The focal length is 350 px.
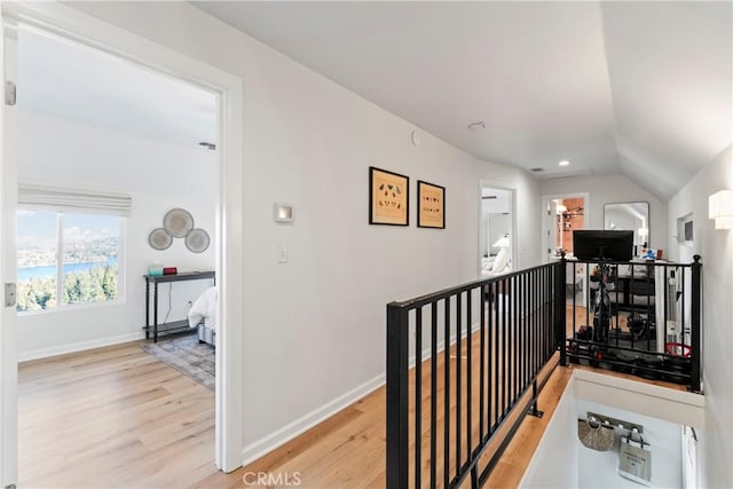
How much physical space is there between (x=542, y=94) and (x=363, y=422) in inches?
104

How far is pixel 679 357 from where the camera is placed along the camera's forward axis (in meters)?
2.96

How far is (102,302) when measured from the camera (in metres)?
4.08

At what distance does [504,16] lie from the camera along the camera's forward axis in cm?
165

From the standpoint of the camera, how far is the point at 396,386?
110 cm

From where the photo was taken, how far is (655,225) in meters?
5.55

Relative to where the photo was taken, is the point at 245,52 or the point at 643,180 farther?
the point at 643,180

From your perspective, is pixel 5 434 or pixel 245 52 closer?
pixel 5 434

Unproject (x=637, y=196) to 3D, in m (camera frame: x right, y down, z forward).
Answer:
(4.40, -0.78, 5.65)

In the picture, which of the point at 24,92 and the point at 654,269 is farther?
the point at 654,269

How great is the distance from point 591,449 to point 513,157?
4574 millimetres

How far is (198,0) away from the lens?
5.30 ft

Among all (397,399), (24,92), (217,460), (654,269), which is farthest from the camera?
(654,269)

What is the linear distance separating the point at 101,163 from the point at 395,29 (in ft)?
12.3

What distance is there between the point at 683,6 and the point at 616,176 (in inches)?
219

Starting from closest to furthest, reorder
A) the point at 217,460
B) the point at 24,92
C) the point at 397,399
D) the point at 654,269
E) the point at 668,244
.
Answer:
the point at 397,399, the point at 217,460, the point at 24,92, the point at 654,269, the point at 668,244

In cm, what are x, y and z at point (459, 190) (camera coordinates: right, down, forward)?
(113, -65, 420)

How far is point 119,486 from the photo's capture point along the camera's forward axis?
1.73m

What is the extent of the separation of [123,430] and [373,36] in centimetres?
284

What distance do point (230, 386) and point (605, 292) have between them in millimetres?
3796

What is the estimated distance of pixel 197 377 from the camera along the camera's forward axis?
10.3 feet

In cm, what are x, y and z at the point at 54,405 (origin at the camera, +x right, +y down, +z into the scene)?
(-230, 119, 257)

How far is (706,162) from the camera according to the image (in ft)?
8.13
